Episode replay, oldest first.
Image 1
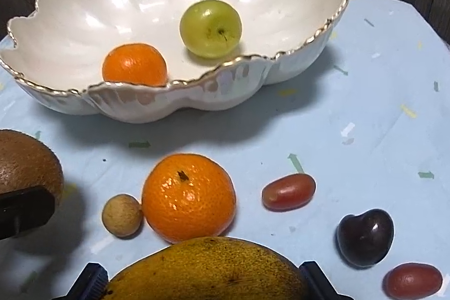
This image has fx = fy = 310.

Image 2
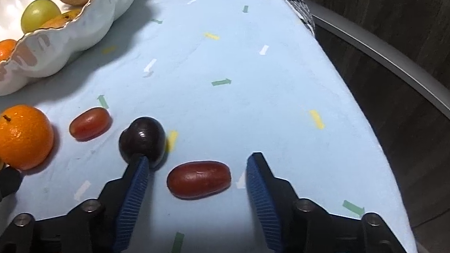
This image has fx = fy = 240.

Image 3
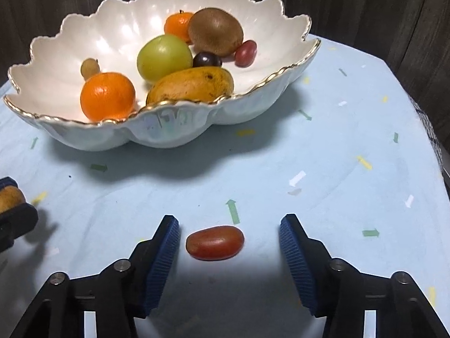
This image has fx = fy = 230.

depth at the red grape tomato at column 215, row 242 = 4 inches
